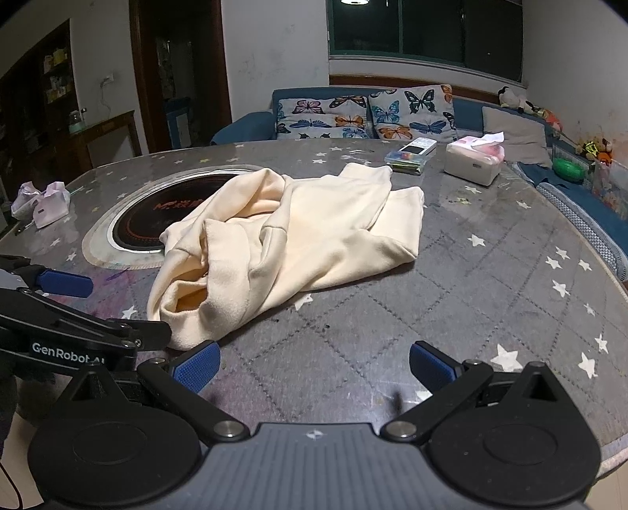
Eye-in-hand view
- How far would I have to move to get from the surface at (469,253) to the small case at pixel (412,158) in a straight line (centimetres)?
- Straight line: 26.3 centimetres.
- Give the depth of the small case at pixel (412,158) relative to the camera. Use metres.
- 0.475 metres or so.
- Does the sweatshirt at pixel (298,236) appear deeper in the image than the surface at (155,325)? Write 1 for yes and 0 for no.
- 1
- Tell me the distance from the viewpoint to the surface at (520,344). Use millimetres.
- That's 176 millimetres.
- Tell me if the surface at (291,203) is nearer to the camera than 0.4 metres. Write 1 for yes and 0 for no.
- 1
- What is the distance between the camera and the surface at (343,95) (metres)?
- Roughly 1.829 metres.
